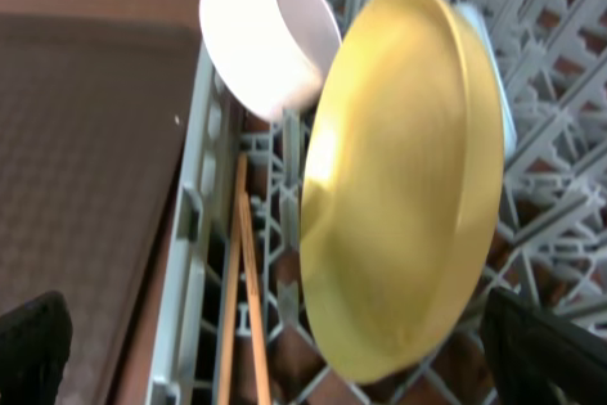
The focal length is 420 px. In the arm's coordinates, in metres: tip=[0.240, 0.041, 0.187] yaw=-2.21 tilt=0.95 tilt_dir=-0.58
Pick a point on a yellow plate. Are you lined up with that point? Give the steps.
Yellow plate: pixel (404, 162)
Spot straight below the gripper: (292, 382)
Offset right in the picture ≈ 0.063 m
Offset up in the picture ≈ 0.095 m
Picture right, in the arm's axes = (cos(yaw), sin(yaw)) = (cos(-2.21), sin(-2.21)) = (-0.597, -0.803)
Picture up, in the arm's axes = (-sin(yaw), cos(yaw)) = (0.803, -0.597)
Move = offset right * picture right + offset up * picture up = 0.063 * (-0.597, -0.803) + 0.095 * (0.803, -0.597) = (0.039, -0.107) m
Target = tip + move = (0.240, 0.041) + (0.039, -0.107) = (0.279, -0.066) m
Distance to move = sqrt(0.039^2 + (-0.107)^2) = 0.114 m
Lined up (within 0.02 m)? 0.114 >= 0.02, so no
